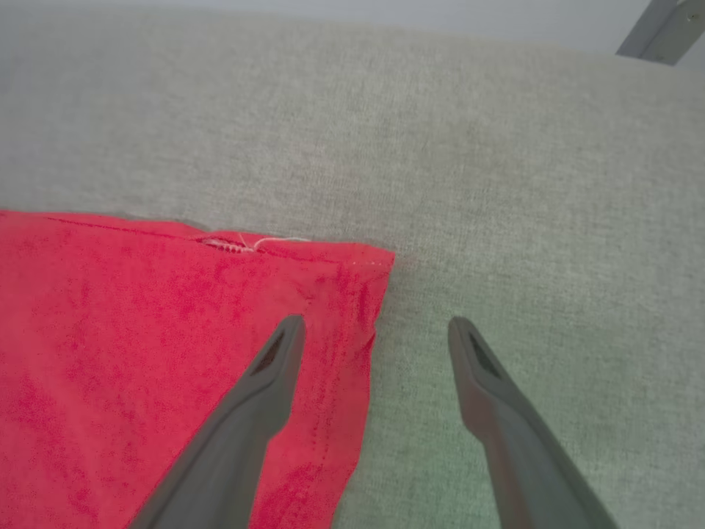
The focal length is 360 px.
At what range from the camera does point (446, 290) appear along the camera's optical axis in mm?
151

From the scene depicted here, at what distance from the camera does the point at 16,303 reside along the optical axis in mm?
153

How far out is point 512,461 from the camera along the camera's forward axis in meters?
0.07

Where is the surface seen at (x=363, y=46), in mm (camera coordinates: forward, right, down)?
(193, 6, -118)

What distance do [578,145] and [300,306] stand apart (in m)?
0.15

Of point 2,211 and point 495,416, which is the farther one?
point 2,211

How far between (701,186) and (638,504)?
0.472 ft

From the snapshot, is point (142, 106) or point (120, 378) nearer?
point (120, 378)

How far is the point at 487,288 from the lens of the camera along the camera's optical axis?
150 mm

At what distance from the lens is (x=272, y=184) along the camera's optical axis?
0.17m

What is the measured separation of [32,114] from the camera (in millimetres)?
197

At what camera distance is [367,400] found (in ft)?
0.46

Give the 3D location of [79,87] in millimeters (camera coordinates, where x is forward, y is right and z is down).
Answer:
(200, -150, -98)

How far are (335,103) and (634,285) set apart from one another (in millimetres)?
161

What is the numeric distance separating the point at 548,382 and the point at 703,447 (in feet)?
0.21

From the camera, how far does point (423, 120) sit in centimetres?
17.6

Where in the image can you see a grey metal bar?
(669, 26)

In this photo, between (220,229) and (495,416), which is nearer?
(495,416)
